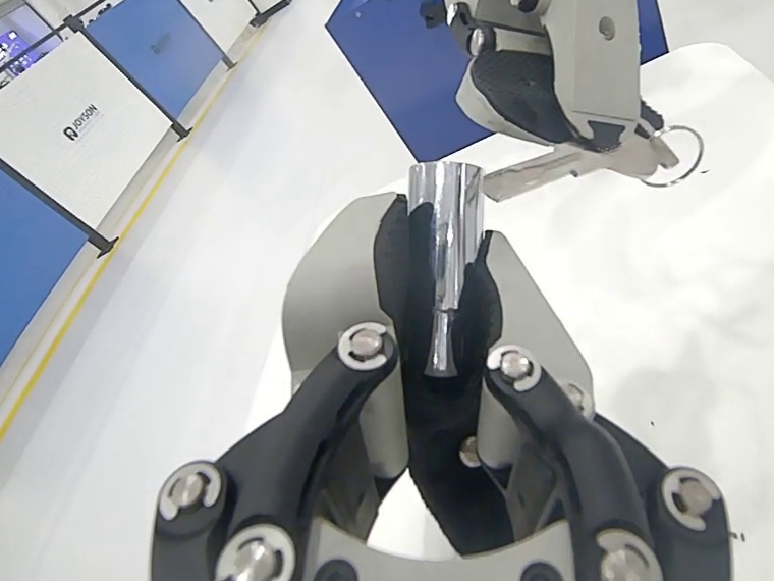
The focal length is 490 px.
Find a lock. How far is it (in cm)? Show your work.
Location: (450, 247)
Edges: (445, 162), (445, 376)
Span in pixels = 376 - 162 = 214 px
Real span ~ 5.0 cm
Distance from the camera = focal length * real span / span in pixels = 490 * 5.0 / 214 = 11.4 cm
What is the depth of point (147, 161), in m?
4.071
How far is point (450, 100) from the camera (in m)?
0.720
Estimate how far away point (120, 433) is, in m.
1.755
